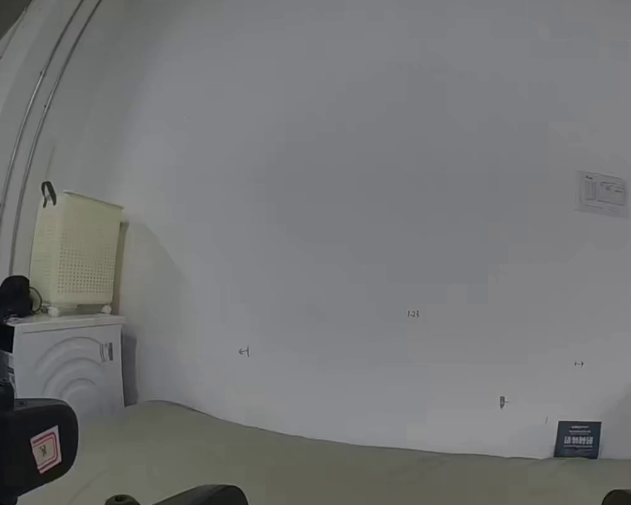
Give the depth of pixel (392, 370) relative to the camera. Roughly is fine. I'd estimate 116 centimetres.
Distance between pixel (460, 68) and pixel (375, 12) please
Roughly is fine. approx 54 centimetres
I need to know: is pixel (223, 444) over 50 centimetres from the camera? Yes
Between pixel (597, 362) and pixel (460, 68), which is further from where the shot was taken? Pixel (460, 68) lies farther out.
